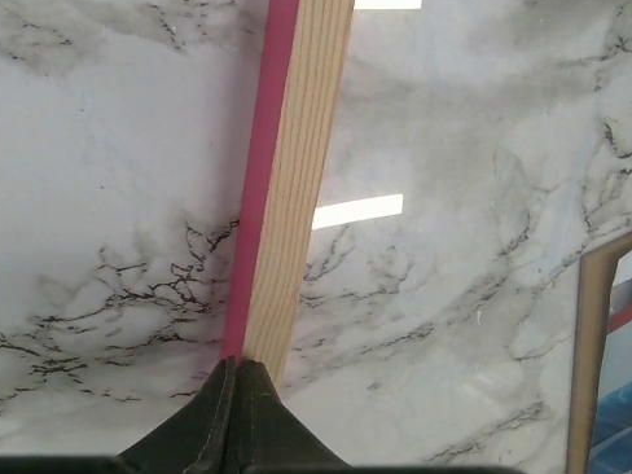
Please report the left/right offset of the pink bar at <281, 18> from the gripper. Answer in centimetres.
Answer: My estimate is 1.1 centimetres right.
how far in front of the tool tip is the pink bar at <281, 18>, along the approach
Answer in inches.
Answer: The pink bar at <281, 18>: 2.2 inches.
